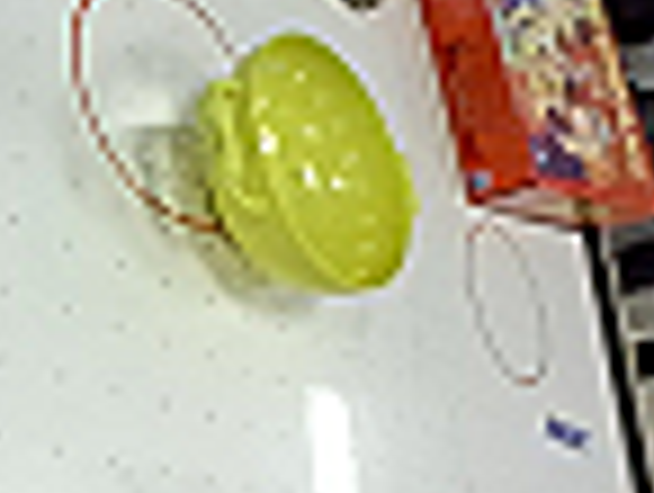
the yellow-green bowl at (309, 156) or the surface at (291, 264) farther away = The yellow-green bowl at (309, 156).
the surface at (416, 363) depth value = 50 centimeters.
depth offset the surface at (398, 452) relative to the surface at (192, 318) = 10 centimeters.
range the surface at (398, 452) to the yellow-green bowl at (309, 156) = 17 centimeters.
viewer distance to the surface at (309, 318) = 42 centimeters.
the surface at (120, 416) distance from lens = 30 centimeters.
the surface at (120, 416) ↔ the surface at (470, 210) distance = 39 centimeters.
